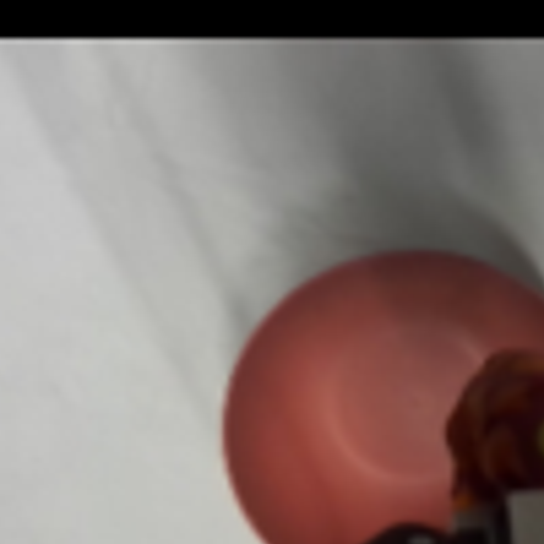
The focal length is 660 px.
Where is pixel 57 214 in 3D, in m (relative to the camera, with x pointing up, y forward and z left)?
(0.025, 0.362, 0.102)

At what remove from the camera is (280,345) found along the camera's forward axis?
31.1 cm

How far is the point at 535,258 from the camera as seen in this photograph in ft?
1.03

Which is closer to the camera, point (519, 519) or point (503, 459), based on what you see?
point (519, 519)

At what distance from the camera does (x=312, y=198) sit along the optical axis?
1.099ft

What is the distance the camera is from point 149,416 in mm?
368

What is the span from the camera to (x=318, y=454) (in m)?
0.34

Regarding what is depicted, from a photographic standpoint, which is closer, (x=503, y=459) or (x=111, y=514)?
(x=503, y=459)

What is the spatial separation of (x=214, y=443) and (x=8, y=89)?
0.641ft

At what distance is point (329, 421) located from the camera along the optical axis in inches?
13.52

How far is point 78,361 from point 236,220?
114mm

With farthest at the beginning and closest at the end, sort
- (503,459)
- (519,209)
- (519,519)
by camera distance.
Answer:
(519,209)
(503,459)
(519,519)

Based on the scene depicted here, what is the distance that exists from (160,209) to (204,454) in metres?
0.13

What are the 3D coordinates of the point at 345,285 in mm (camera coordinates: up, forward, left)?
(-6, 300, -33)

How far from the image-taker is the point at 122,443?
14.70 inches

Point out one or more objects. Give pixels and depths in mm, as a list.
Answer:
- pink bowl [372, 437]: 341 mm
- red ball [530, 432]: 127 mm

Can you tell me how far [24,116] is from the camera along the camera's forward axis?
0.36 metres

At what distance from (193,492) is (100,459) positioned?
0.173 ft
